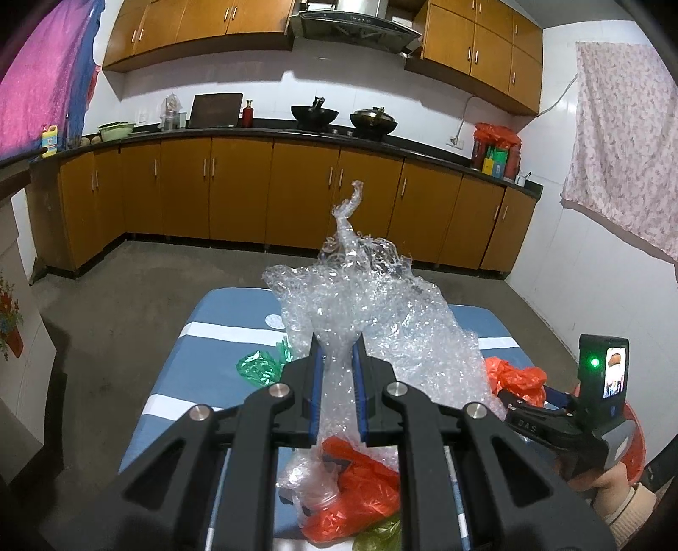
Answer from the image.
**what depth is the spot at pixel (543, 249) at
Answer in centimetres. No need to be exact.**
about 146 centimetres

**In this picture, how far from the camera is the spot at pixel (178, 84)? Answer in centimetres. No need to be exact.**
about 137 centimetres

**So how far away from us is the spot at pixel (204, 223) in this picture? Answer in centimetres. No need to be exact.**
about 146 centimetres

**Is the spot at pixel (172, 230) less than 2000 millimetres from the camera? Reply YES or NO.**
YES

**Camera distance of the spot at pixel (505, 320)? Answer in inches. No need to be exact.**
about 54 inches

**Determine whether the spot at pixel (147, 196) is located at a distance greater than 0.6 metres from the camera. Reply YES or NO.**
YES

